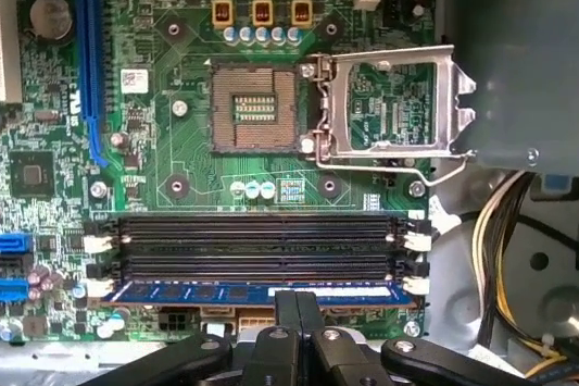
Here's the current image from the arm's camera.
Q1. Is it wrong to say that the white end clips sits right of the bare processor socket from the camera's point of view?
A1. yes

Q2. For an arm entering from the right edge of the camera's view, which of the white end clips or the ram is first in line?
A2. the ram

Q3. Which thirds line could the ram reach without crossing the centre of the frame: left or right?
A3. left

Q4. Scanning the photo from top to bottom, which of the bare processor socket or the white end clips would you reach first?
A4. the bare processor socket

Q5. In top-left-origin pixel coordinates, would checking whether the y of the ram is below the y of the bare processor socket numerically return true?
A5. no

